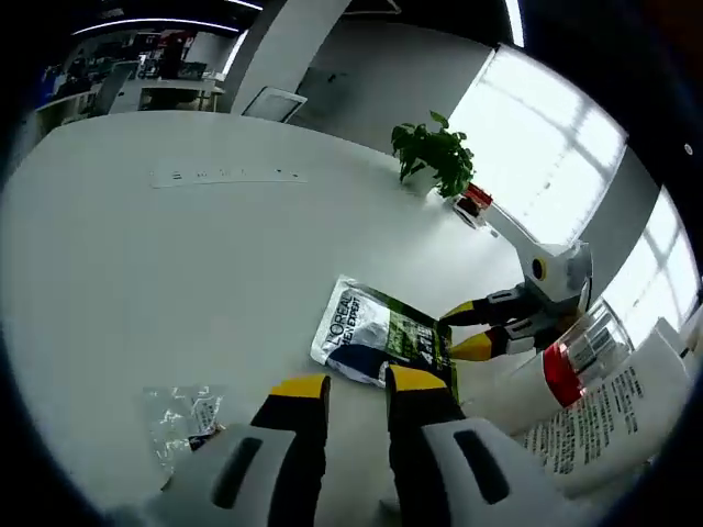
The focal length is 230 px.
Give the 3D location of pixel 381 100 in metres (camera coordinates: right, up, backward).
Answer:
(0.296, 1.903, -2.228)

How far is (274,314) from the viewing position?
0.175 metres

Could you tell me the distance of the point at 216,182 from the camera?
274mm

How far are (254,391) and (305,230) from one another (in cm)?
21.0

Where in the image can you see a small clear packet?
[181, 417]

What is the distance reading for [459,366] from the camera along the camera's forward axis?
0.226m

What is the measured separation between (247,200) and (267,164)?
168mm

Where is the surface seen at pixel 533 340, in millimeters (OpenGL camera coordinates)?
(189, -84, -185)

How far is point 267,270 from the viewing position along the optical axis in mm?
207

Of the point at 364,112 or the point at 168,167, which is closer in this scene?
the point at 168,167

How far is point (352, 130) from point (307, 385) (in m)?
2.967

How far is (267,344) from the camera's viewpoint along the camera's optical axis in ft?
0.500

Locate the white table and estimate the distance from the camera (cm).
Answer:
(165, 264), 14.8 cm

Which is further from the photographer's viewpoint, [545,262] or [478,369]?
[478,369]

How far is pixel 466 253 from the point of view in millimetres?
576

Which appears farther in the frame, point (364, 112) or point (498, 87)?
point (364, 112)

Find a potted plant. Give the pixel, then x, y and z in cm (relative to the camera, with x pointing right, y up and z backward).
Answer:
(434,154), at (28.6, 39.8, -75.2)

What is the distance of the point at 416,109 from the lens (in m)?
2.067

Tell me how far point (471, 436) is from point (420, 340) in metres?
0.185

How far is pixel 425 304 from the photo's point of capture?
28.8cm
